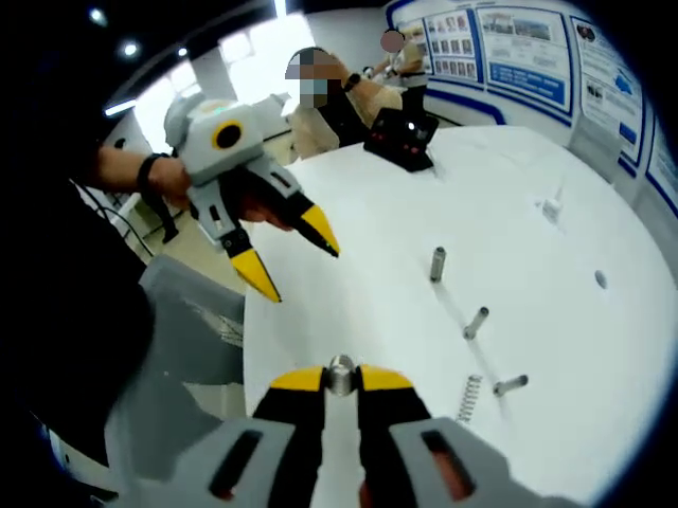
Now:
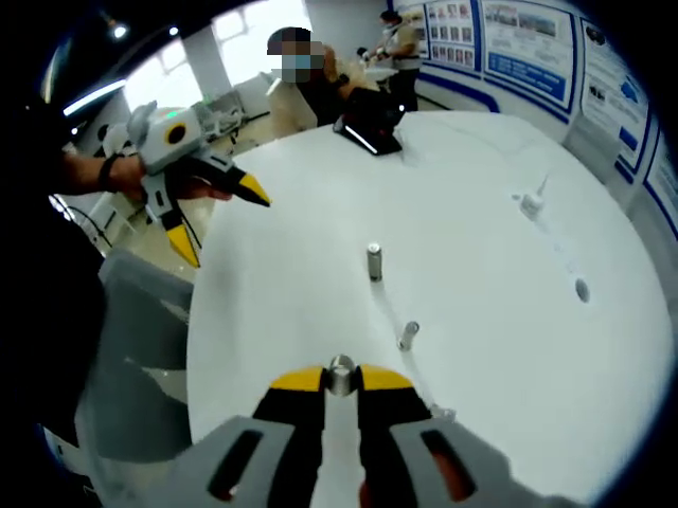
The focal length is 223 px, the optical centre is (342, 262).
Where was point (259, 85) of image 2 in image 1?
[270, 106]
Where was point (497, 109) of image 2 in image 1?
[503, 120]
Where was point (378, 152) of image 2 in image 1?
[412, 169]
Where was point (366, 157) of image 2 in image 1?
[400, 173]
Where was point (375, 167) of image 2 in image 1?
[409, 183]
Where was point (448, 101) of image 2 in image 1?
[457, 115]
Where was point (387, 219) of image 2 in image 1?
[434, 229]
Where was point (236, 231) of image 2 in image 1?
[286, 244]
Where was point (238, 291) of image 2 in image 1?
[299, 300]
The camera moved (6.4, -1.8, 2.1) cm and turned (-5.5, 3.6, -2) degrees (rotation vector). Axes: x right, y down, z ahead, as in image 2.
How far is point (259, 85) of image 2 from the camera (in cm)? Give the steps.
In image 1: (270, 106)
Lens distortion: too large to triangulate
Depth by eye ~ 283.2 cm
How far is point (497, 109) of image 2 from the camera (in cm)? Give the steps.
In image 1: (503, 120)
Lens distortion: too large to triangulate
Depth by eye ~ 152.9 cm
